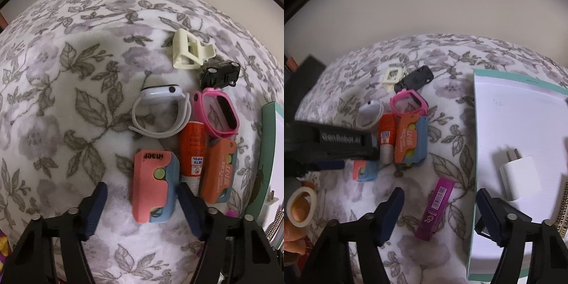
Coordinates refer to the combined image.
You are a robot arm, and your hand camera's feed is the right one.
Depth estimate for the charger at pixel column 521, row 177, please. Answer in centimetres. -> 10.8 centimetres
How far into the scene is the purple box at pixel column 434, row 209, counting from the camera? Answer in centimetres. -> 13.1 centimetres
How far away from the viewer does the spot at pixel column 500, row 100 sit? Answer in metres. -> 0.182 metres
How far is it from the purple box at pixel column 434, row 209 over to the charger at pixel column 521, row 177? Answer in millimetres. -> 98 millimetres
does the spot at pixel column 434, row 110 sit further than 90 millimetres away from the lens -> yes
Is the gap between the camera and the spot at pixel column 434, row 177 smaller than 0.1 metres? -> no
